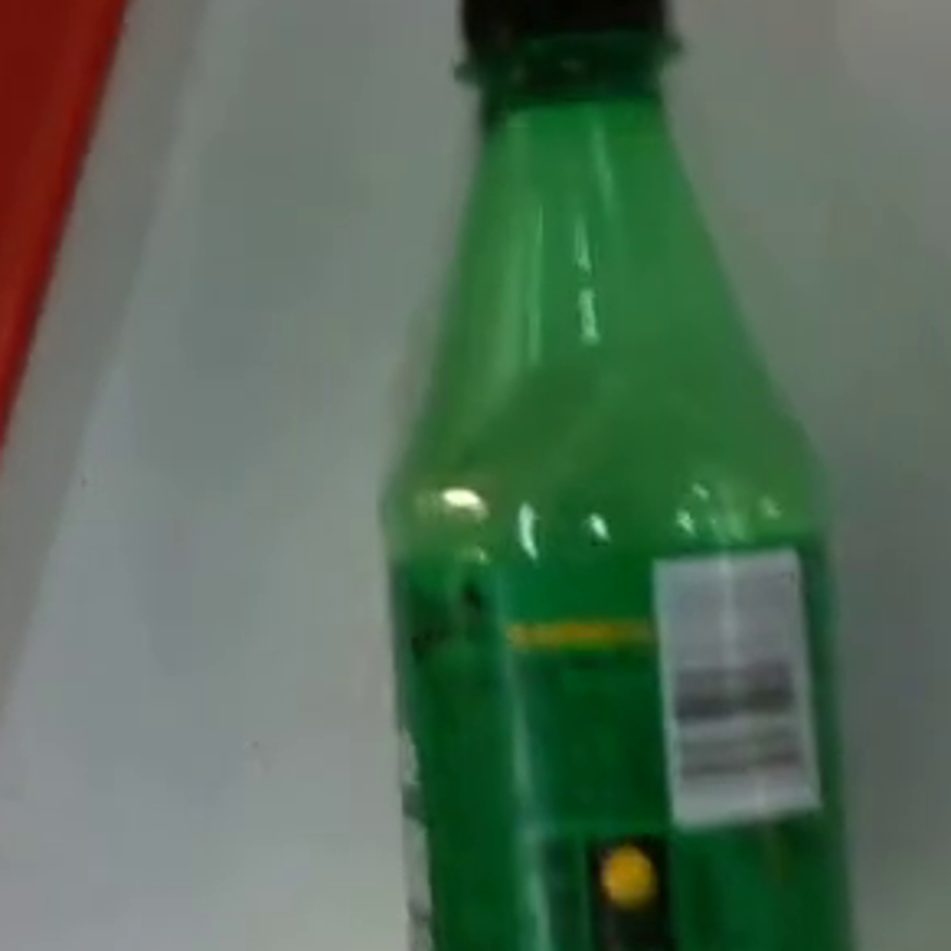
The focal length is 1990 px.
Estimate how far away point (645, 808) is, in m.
0.25
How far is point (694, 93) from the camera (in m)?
0.31
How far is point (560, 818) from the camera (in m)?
0.25
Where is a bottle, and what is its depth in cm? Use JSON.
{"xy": [606, 527], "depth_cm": 25.2}
